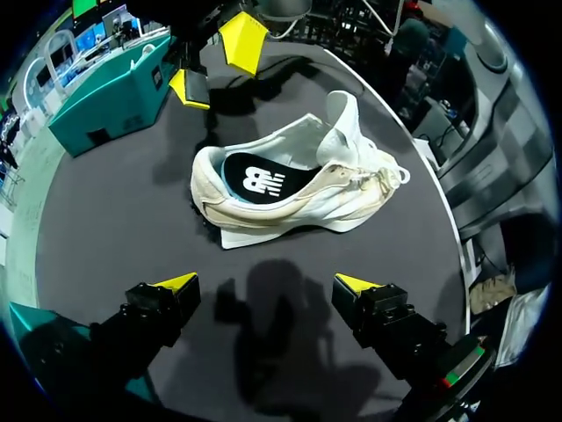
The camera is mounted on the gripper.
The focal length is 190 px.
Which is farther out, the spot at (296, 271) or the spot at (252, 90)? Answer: My answer is the spot at (252, 90).
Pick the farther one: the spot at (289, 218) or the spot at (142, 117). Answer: The spot at (142, 117), by depth.
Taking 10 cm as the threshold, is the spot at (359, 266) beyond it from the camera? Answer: Yes.
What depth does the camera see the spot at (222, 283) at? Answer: The spot at (222, 283) sits about 20.4 cm away.
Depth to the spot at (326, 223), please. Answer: The camera is 22.6 cm from the spot at (326, 223).
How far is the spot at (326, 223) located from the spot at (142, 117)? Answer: Estimated: 39.4 cm.
